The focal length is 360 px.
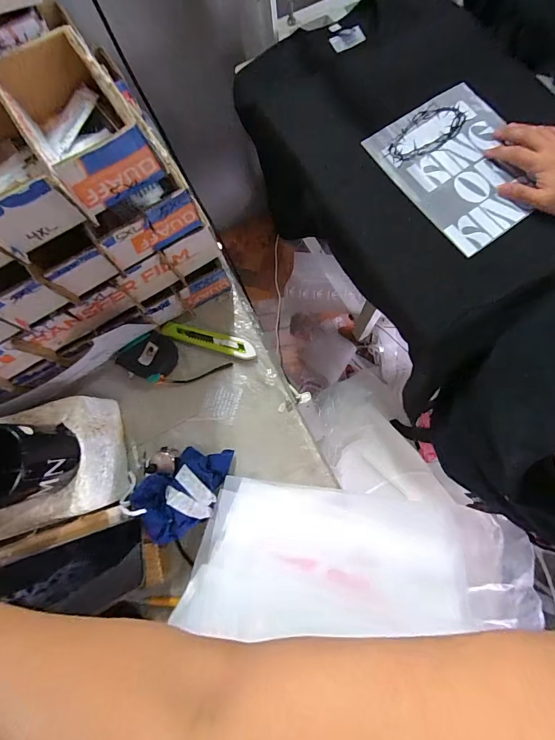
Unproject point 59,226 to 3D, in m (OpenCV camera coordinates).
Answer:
(-0.224, -0.153, 0.373)

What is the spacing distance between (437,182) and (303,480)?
48.5 cm

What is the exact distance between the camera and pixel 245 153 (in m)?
1.197

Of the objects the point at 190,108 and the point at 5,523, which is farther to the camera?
the point at 190,108

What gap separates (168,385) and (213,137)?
3.129 ft

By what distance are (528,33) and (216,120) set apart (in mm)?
866

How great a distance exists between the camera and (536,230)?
457 millimetres

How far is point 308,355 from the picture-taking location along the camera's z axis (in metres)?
1.397

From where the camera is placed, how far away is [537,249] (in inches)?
17.76

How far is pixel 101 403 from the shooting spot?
570 mm

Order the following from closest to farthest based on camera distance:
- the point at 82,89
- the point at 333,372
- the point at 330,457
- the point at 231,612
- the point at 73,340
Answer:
1. the point at 82,89
2. the point at 231,612
3. the point at 73,340
4. the point at 330,457
5. the point at 333,372

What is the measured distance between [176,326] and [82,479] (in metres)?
0.255

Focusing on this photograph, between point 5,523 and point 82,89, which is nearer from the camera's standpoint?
point 82,89

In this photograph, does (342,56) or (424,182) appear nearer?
(424,182)

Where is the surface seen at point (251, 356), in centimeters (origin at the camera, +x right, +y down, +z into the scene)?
(-3.9, -3.0, 60.1)

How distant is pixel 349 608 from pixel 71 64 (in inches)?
28.04

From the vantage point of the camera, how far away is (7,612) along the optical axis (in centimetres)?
29.7

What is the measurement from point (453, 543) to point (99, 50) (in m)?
1.055

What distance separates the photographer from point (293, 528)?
54.7 centimetres

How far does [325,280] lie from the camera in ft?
3.967

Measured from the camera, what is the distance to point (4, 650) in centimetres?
26.8

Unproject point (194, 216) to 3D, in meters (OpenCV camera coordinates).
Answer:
(-0.104, -0.200, 0.446)

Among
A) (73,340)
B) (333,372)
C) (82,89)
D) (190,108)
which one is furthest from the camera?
(333,372)
